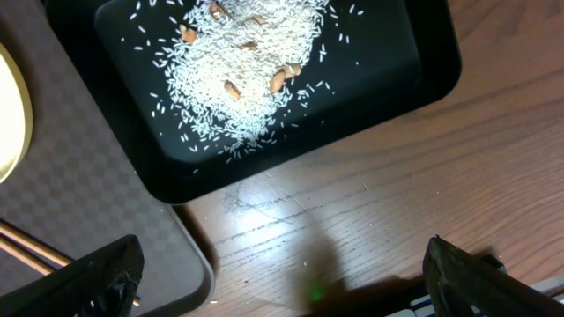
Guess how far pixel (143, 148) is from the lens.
Looks like 25.7 centimeters.
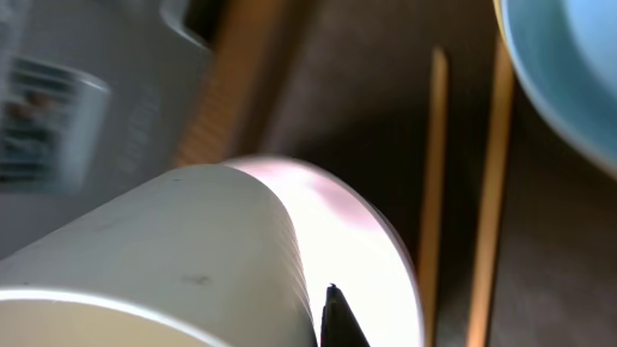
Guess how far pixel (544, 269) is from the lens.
Looks like 14.4 centimeters.
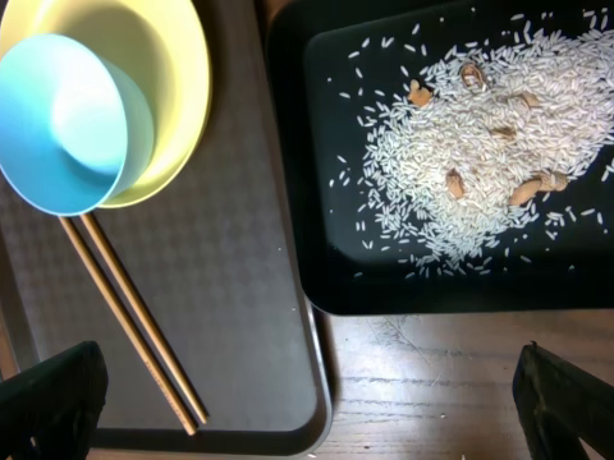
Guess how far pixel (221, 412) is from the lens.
Looks like 34.7 centimeters.
